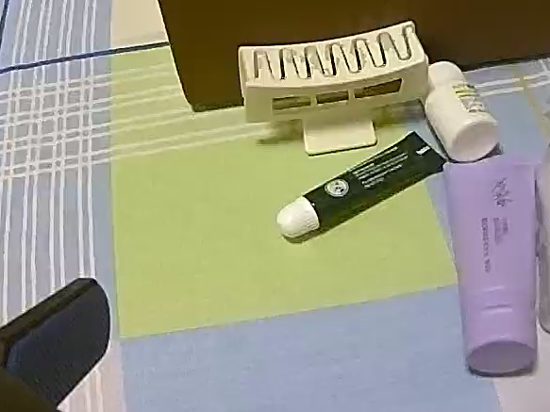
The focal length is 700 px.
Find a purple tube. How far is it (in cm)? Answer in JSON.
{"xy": [490, 194], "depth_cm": 30.4}
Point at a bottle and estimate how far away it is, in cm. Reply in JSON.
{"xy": [458, 114], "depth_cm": 31.6}
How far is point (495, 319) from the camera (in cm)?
25.1
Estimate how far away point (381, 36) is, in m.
0.327
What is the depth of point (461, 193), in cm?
30.7
